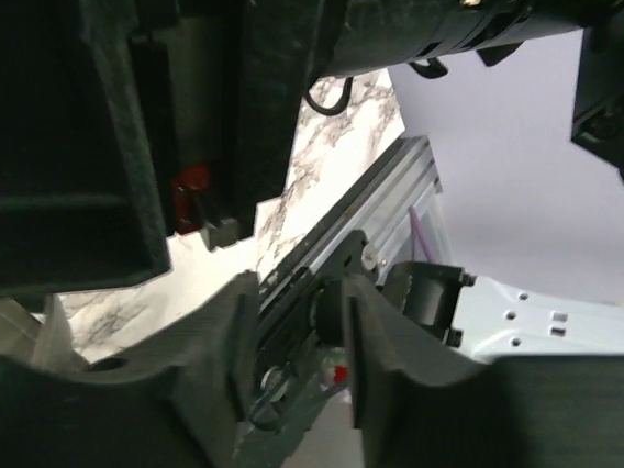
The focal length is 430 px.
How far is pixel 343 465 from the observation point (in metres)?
0.46

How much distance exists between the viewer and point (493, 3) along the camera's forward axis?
8.1 cm

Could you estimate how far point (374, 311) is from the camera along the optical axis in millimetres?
105

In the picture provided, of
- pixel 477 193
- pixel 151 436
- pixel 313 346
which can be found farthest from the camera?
pixel 477 193

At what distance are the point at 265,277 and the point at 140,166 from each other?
0.31 metres

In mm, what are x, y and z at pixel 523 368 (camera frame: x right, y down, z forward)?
(16, 10, 33)

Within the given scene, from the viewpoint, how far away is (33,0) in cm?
5.2

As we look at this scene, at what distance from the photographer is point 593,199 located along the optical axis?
521 mm

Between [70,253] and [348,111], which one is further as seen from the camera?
[348,111]

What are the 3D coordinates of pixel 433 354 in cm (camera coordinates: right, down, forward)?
(2.2, 2.2, 7.8)

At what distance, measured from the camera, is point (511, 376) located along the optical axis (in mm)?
32

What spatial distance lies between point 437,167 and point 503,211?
0.11 meters

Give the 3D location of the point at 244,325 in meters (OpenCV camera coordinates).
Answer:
(-0.019, 0.026, 0.122)

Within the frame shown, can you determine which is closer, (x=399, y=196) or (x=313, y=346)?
(x=313, y=346)

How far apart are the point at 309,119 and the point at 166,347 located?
1.179 feet

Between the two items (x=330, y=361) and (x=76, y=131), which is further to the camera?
(x=330, y=361)

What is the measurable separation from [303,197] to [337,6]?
0.35 meters

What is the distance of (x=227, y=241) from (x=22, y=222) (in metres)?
0.04

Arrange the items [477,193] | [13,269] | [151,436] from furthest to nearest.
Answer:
[477,193]
[13,269]
[151,436]

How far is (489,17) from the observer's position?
84 millimetres

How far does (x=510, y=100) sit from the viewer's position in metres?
0.50

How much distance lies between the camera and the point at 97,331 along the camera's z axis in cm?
26.4
